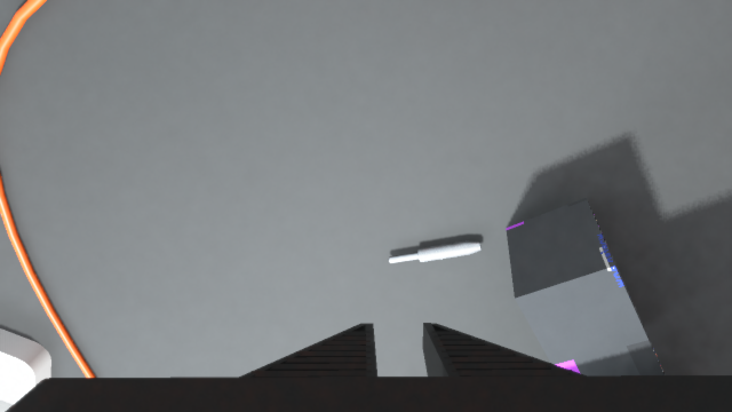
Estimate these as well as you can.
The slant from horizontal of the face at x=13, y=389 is 0 degrees.
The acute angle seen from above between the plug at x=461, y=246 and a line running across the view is 18 degrees.
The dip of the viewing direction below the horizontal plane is 59 degrees.
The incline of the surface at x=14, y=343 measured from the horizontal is 90 degrees.
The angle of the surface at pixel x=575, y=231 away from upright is 0 degrees.
